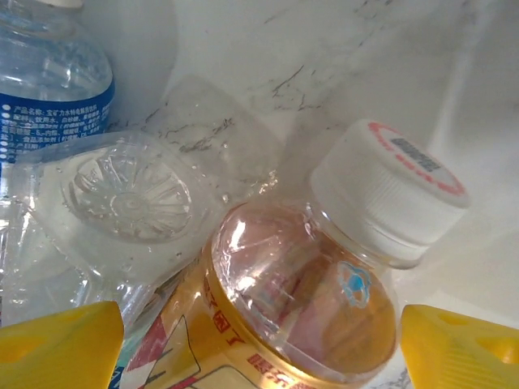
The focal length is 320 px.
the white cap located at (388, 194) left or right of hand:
right
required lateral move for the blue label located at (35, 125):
left
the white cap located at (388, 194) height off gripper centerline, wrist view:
up: 5 cm
